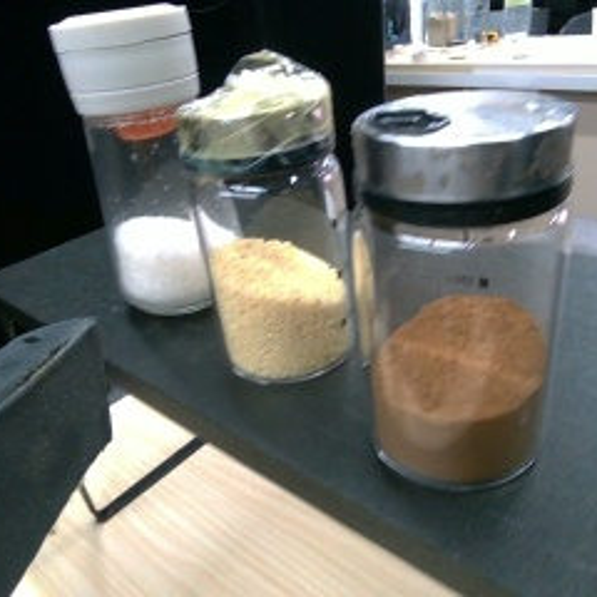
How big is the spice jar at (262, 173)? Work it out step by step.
Actual size ≈ 12.1 cm
Opposite edges: (246, 56), (292, 378)
Apparent size = √((292 − 246)² + (378 − 56)²) = 325 px
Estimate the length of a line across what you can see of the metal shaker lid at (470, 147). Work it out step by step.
Actual size ≈ 5.0 cm
Opposite edges: (354, 151), (571, 145)
Apparent size = √((571 − 354)² + (151 − 145)²) = 217 px
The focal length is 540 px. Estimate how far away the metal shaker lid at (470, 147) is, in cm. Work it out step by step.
Depth = focal length × actual size / apparent size = 540 × 5.0 / 217 = 12.4 cm
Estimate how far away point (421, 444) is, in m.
0.162
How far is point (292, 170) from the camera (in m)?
0.182
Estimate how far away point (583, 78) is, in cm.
138.0
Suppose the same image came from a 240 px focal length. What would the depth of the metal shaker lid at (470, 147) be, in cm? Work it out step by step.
Depth = focal length × actual size / apparent size = 240 × 5.0 / 217 = 5.5 cm
